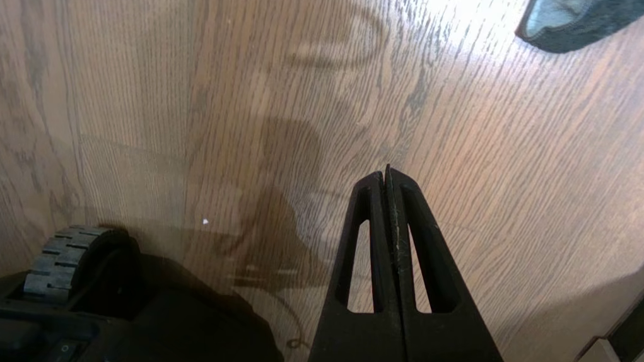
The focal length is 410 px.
> Tell me how far into the scene the spot at <85, 139> sits, measured from the camera. Measure in millimetres.
511
> Find the distance between the cloth at <583, 4> and the camera. Measure in millimetres.
369
> So how far is the spot at <399, 158> from the cloth at <583, 4> in millimetres?
236
> is the spot at <60, 157> behind the spot at <434, 122> depth-wise
yes
> How far does the camera sit from the spot at <198, 246> in millimetres?
568
> What's the distance from my viewpoint to the spot at <7, 129> in millimetres?
515
> How far is the spot at <256, 234> from where the picture was taken in millimetres?
549
> What is the Euclidean distance between the spot at <198, 246> and the spot at <256, 234> in millimetres?
86
